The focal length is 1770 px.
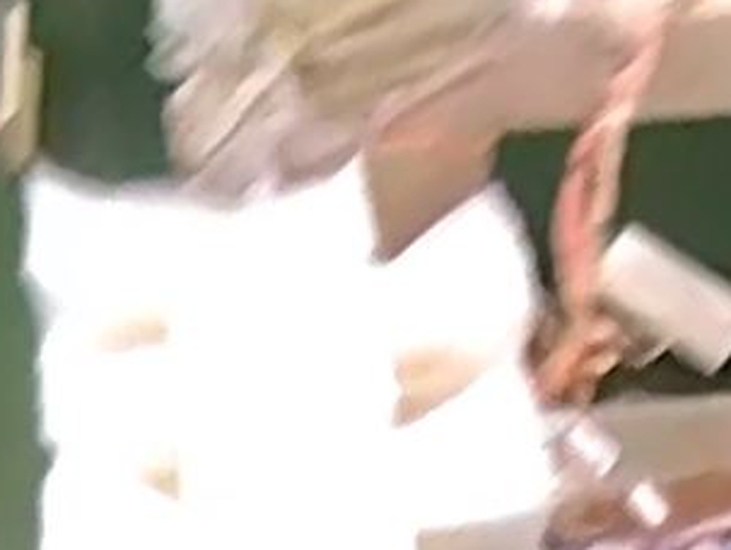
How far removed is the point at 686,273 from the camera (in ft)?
4.838

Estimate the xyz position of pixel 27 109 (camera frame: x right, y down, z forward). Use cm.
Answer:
(-28.1, -13.7, 147.6)

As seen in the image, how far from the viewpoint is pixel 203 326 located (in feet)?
2.005

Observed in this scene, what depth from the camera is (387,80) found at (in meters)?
0.596

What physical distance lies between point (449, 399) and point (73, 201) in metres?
0.149

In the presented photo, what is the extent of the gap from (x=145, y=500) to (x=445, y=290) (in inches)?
5.06

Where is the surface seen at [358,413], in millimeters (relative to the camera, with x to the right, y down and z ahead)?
(-2, 48, 614)

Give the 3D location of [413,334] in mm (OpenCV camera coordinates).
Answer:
(17, 21, 619)

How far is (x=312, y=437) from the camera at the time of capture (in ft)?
1.994

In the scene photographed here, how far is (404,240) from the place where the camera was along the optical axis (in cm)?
70.7

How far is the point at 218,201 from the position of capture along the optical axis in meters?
0.631

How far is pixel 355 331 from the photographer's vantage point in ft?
2.019

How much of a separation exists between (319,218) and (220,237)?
35 mm

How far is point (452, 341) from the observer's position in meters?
0.622

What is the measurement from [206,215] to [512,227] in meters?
0.109

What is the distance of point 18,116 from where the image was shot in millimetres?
1477

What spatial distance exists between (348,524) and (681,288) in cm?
92.1

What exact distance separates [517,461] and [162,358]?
12.8 cm
